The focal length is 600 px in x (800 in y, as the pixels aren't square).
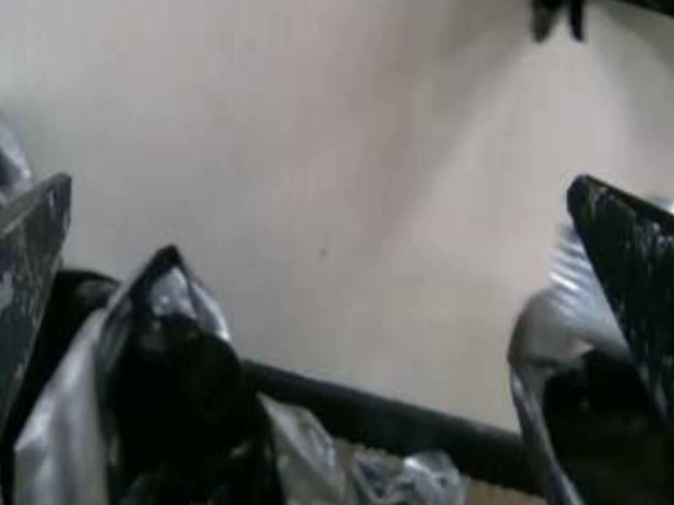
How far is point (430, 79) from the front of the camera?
45.5 cm

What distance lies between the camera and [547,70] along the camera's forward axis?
1.464 ft

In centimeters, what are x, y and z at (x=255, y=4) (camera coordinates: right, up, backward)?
(-6.2, 13.9, -43.7)

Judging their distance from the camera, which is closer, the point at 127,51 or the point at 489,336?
the point at 127,51

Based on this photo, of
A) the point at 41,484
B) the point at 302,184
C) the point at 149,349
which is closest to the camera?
the point at 41,484

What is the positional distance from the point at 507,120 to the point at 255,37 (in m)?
0.195

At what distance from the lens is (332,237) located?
52.5 cm

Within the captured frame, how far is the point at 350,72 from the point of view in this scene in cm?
45.7

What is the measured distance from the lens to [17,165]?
44.1 centimetres

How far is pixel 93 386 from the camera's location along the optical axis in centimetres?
37.3

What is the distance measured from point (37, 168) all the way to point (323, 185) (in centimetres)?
26.3

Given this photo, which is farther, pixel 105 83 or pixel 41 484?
pixel 105 83

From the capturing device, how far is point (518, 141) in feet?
1.552

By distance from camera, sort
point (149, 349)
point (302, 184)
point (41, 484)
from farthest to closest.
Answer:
point (302, 184) > point (149, 349) > point (41, 484)

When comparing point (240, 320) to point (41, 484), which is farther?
point (240, 320)

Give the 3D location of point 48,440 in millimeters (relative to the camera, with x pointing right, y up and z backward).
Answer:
(-170, -83, -343)

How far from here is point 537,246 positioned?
20.24 inches

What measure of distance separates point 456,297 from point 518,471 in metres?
0.167

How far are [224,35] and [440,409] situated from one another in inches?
13.28

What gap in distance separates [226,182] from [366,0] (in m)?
0.168

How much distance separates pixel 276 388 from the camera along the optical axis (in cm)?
60.4

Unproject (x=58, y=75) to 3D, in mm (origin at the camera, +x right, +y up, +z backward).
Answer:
(-236, 111, -477)

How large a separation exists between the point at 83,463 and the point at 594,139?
39.6 centimetres
